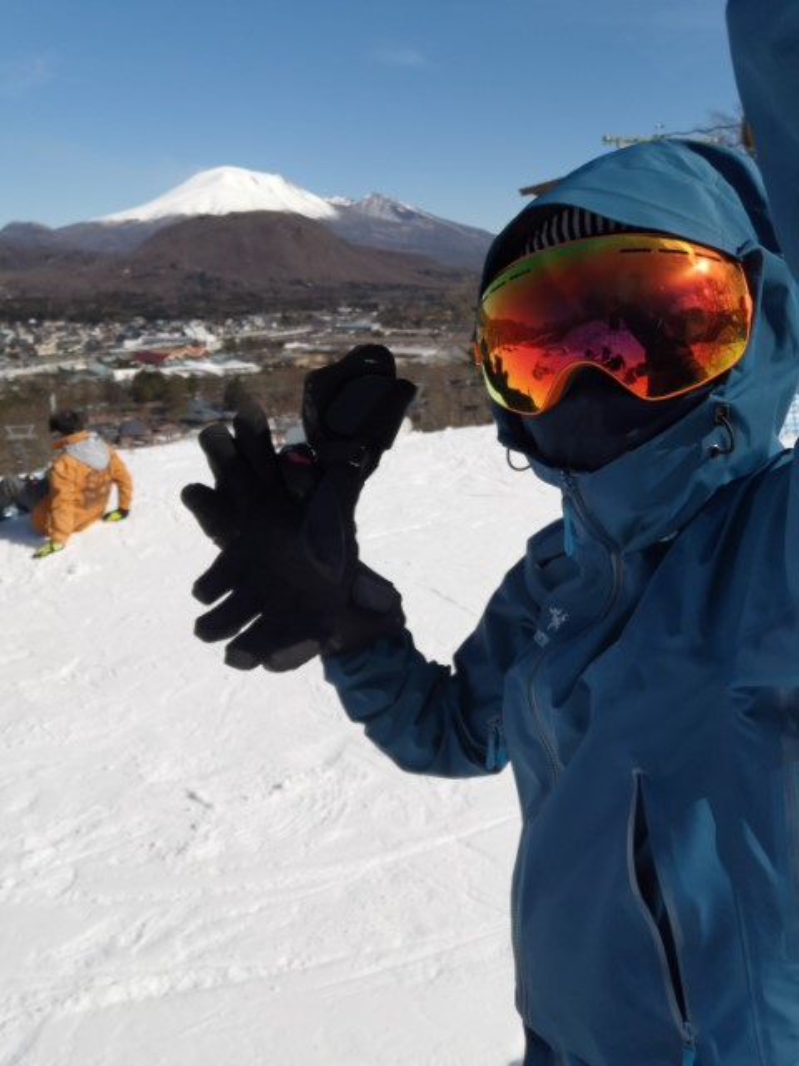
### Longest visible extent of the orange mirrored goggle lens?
17.1 centimetres

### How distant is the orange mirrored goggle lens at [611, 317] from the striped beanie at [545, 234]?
7.5 centimetres

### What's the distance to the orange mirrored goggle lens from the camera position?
76.4 centimetres

